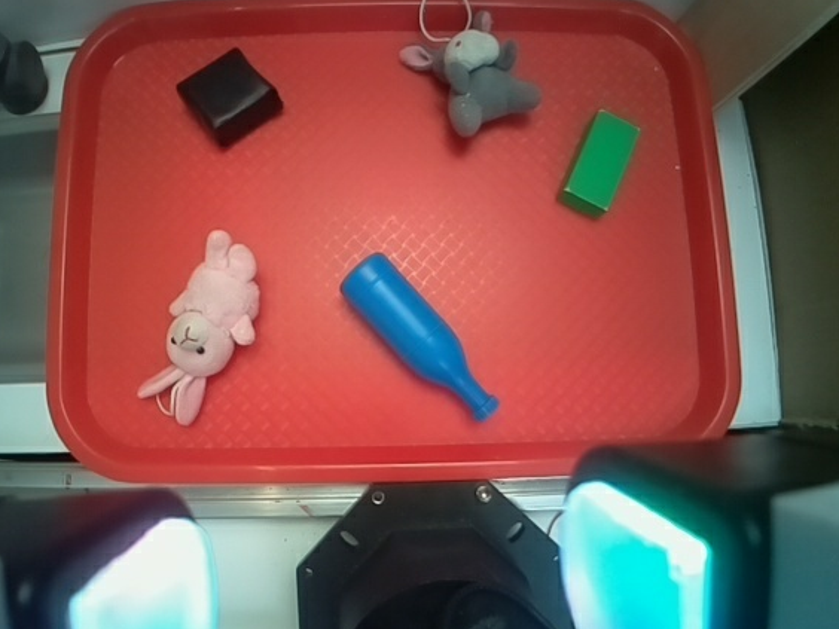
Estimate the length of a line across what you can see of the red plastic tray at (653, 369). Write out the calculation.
Actual size ≈ 41.8 cm
Edge pixels: (52, 243), (726, 228)
Size in the image = √((726 - 52)² + (243 - 228)²) = 674 px
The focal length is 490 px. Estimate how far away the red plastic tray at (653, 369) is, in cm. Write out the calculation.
Distance = focal length · actual size / size in the image = 490 · 41.8 / 674 = 30.4 cm
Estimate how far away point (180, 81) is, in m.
0.31
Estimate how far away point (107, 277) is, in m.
0.30
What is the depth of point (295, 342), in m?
0.30
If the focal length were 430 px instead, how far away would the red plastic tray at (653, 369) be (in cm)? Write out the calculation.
Distance = focal length · actual size / size in the image = 430 · 41.8 / 674 = 26.7 cm
